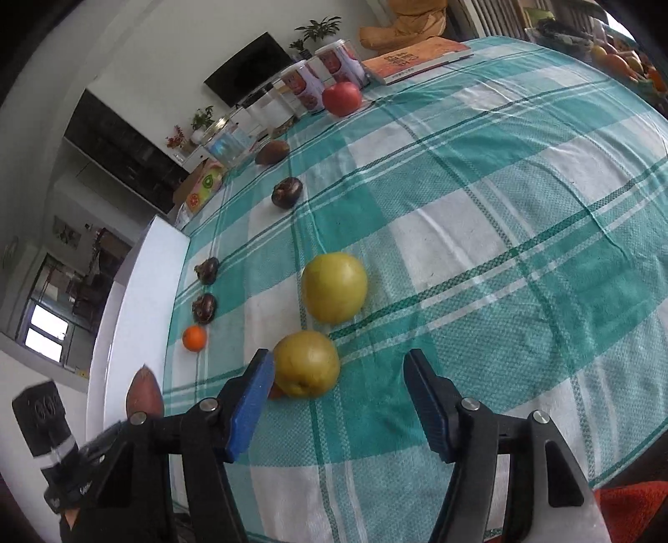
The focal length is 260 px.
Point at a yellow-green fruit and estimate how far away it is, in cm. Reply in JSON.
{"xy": [335, 277], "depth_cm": 17.0}
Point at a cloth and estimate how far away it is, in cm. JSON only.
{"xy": [495, 189], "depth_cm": 17.5}
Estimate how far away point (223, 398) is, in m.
0.079
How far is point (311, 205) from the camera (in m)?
0.287
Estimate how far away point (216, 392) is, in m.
0.242
